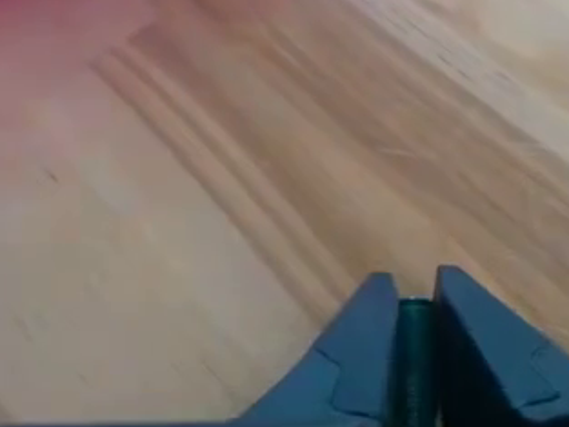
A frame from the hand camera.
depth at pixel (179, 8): 133 mm
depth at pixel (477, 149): 110 mm
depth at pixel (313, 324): 100 mm
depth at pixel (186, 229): 110 mm
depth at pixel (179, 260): 107 mm
